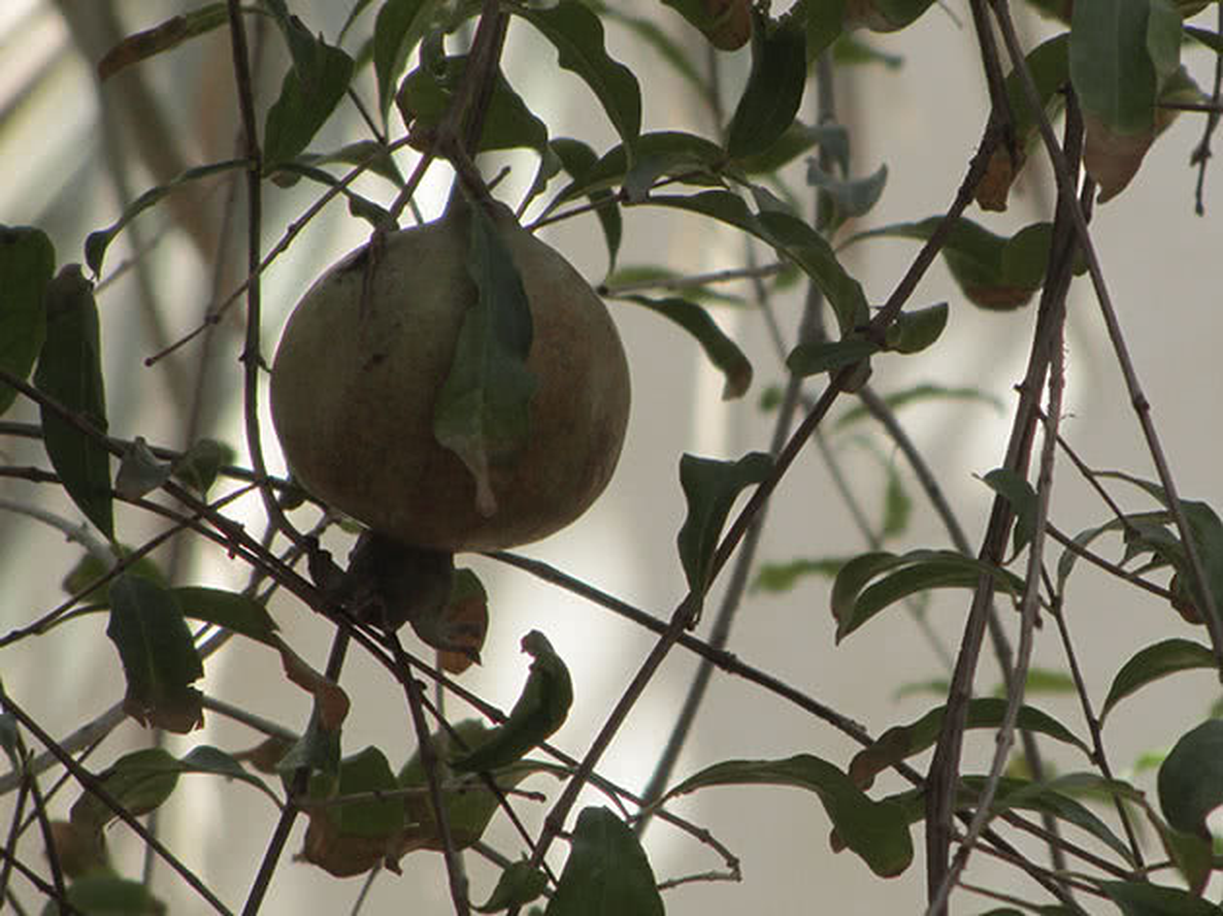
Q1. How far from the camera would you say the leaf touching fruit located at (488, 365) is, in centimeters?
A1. 50.5 centimeters

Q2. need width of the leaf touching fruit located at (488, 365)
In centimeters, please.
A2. 1.7 centimeters

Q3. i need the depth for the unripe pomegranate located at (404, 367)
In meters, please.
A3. 0.520 meters

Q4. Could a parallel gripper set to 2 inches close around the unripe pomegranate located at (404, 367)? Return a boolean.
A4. false

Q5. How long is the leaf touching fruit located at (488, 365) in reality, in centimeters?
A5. 5.8 centimeters

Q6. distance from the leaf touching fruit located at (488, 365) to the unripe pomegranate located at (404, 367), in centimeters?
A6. 2.4 centimeters

